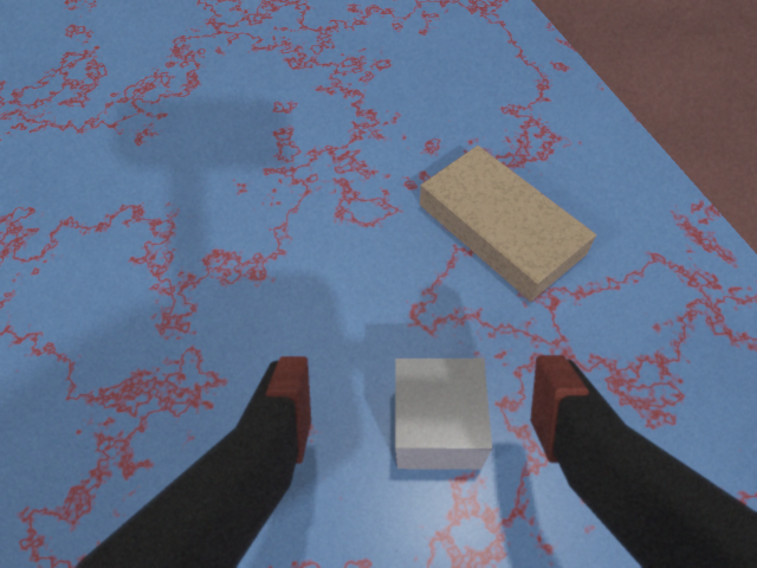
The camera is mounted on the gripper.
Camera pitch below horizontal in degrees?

59°

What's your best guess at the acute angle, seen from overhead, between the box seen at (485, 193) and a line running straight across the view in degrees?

50°

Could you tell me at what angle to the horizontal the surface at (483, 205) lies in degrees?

0°

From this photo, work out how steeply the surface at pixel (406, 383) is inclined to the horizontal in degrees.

0°

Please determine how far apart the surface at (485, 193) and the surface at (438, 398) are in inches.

3.8 inches

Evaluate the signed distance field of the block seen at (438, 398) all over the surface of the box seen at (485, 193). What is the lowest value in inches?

1.7 inches

